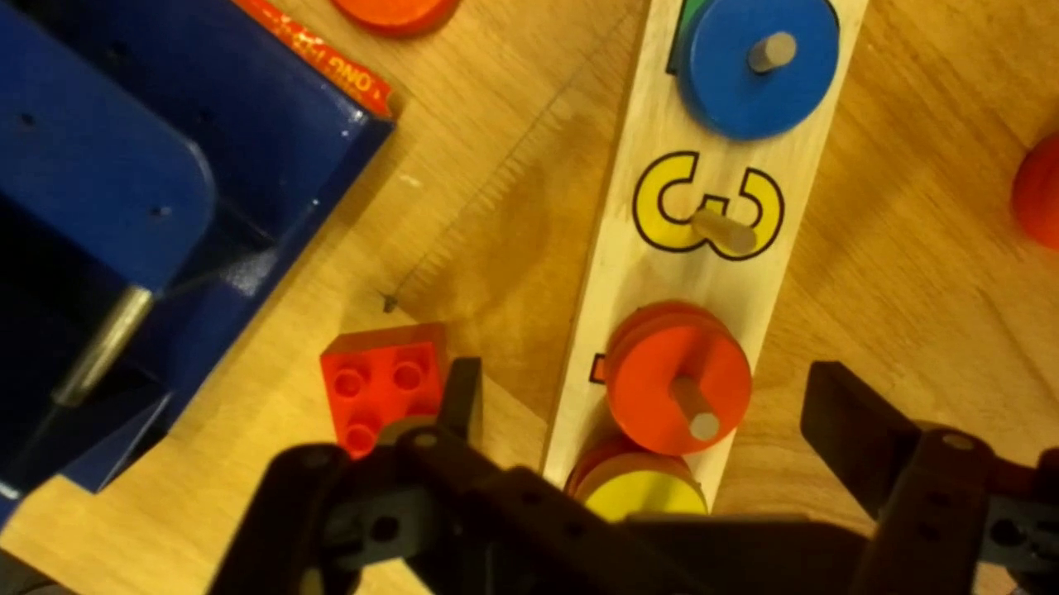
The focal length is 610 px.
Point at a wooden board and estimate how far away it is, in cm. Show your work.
Location: (612, 247)
Edges: (601, 217), (787, 260)
Apparent size = √((787 - 601)² + (260 - 217)²) = 191 px
Actual size ≈ 5.3 cm
Depth = focal length · actual size / apparent size = 610 · 5.3 / 191 = 16.9 cm
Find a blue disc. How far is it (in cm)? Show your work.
Location: (734, 94)
Edges: (679, 70), (836, 70)
Apparent size = 836 - 679 = 157 px
Actual size ≈ 3.7 cm
Depth = focal length · actual size / apparent size = 610 · 3.7 / 157 = 14.4 cm
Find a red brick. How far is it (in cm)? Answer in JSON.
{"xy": [384, 388], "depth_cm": 16.5}
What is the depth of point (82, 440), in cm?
12.0
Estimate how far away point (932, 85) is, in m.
0.169
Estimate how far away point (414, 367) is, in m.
0.164
